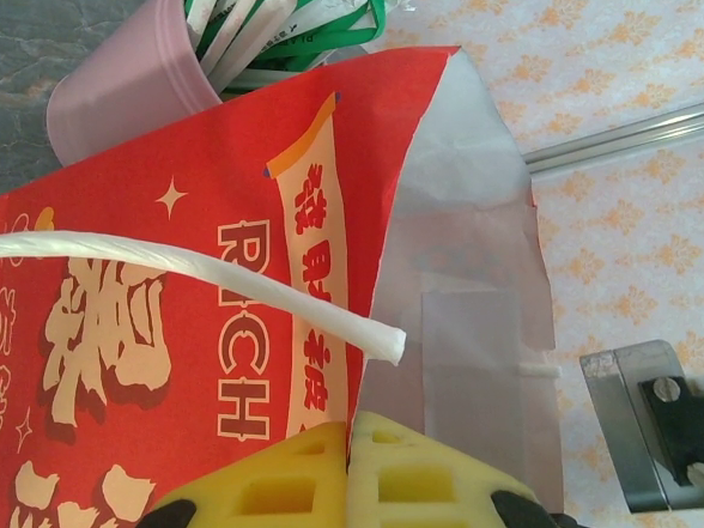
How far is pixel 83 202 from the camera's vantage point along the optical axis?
0.589 feet

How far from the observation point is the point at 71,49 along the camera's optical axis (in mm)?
323

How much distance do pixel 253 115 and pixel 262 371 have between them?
73 millimetres

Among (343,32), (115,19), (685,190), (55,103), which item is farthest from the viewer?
(685,190)

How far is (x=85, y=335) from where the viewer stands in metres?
0.16

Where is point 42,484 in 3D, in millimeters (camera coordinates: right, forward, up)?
(-109, 163, -77)

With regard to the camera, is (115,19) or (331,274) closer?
(331,274)

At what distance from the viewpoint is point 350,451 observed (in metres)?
0.07

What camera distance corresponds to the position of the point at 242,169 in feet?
0.44

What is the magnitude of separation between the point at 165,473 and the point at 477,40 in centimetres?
63.5

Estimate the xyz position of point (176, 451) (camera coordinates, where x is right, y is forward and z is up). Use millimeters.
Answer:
(-48, 128, -52)

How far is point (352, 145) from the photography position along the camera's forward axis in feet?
0.34

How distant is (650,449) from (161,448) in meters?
0.13

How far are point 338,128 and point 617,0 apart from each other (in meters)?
0.60

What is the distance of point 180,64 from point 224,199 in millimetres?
119

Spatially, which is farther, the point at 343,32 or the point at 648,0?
the point at 648,0

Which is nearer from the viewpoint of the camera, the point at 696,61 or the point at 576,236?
the point at 696,61

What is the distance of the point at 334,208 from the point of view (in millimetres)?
105

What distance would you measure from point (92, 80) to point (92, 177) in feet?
0.42

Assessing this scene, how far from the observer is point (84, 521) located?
0.15 metres

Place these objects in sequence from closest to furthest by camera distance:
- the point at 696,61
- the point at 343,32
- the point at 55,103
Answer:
the point at 343,32 → the point at 55,103 → the point at 696,61

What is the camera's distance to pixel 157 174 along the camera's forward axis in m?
0.16

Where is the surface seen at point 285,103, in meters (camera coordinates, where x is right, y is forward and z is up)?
(-0.018, 0.128, 0.044)
